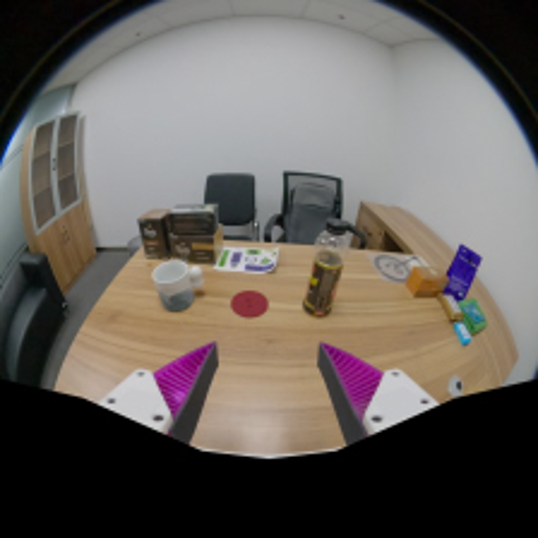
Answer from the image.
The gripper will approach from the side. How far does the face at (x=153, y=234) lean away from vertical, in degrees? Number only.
1

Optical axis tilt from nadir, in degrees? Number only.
55

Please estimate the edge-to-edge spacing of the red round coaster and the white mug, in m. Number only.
0.076

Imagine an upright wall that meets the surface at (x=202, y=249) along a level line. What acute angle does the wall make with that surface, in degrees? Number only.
2

